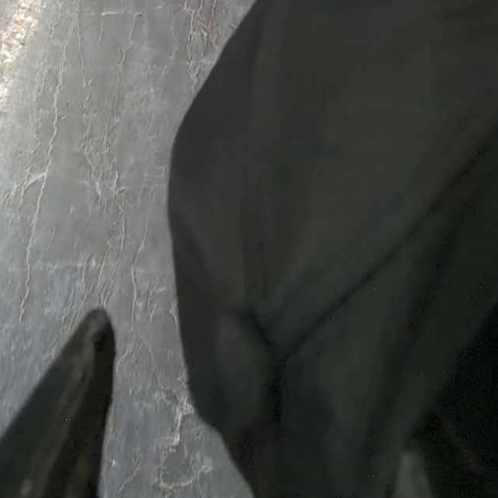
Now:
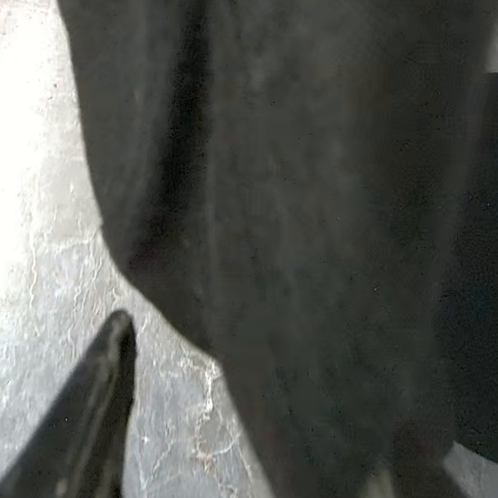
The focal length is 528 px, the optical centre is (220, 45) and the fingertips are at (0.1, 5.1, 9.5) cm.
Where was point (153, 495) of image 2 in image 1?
out of view
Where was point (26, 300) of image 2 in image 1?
[16, 313]
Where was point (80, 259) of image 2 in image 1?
[72, 281]
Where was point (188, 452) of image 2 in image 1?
[151, 481]
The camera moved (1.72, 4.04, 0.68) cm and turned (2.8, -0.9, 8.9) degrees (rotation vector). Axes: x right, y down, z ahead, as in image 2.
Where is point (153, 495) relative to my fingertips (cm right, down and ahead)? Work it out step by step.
Same point in image 1: out of view, so can't triangulate
Depth ≈ 23.8 cm
Right of the camera ≈ -3.0 cm
Down from the camera ≈ 19.0 cm
From the fingertips = (right, down, depth) − fingertips = (-3.0, 19.0, 23.8) − (0.1, 5.1, 9.5) = (-3.1, 13.9, 14.3) cm
Would closing now pinch that exact spot? no
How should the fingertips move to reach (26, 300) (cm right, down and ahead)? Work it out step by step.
Same point in image 1: (16, 313)
Lens distortion: small
Without the rotation = (16, 313) rotated by (-2.8, 0.9, -8.9) degrees = (67, 373)
Shift in y = 373 − 300 = 73 px
Pixels from centre = 373 − 45 = 328 px
Depth = (focal length × move down − pixels from centre × move ahead) / shift = (528 × 4.04 − 328 × 0.68) / 73 = (2133.12 − 223.04) / 73 = 1910.08 / 73 = 26.2 cm
Right of the camera ≈ -9.7 cm
Down from the camera ≈ 11.8 cm
From the fingertips = (right, down, depth) − fingertips = (-9.7, 11.8, 26.2) − (0.1, 5.1, 9.5) = (-9.8, 6.7, 16.7) cm
Would closing now pinch that exact spot? no
